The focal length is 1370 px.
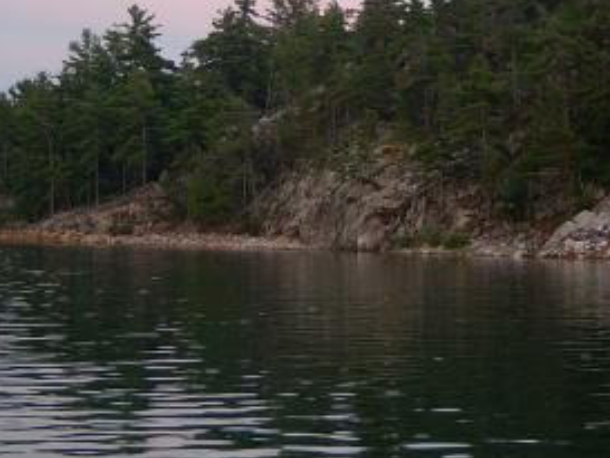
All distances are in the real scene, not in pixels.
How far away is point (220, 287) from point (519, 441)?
51647mm

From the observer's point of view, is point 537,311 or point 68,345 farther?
point 537,311

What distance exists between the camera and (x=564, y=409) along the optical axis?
3149 cm

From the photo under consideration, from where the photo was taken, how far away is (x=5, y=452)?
2648 centimetres

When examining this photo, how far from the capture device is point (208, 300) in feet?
221

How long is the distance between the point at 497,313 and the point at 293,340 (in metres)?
14.0

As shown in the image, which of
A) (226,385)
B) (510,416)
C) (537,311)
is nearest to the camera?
(510,416)

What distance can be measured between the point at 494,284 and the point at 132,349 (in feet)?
126

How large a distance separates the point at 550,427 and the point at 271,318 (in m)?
28.2

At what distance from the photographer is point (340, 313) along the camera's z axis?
58.9m

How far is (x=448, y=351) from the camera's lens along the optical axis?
143 ft

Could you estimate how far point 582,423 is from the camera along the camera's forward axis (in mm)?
29565

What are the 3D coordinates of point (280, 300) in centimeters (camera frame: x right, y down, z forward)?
(-120, 349, 6709)

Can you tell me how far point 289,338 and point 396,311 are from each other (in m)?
12.9

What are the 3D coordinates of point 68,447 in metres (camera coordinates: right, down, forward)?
(-4.63, 4.27, 26.98)

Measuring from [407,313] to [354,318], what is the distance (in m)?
3.34

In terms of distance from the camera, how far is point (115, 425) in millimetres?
29701

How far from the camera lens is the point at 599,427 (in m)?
28.9

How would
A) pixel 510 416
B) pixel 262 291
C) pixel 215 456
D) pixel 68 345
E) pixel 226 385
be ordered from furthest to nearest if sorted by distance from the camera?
pixel 262 291 → pixel 68 345 → pixel 226 385 → pixel 510 416 → pixel 215 456

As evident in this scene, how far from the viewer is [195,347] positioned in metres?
45.6

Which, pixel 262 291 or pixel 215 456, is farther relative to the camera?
pixel 262 291

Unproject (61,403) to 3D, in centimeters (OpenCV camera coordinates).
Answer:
(-586, 418, 3316)

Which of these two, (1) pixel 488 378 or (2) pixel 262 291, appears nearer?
(1) pixel 488 378
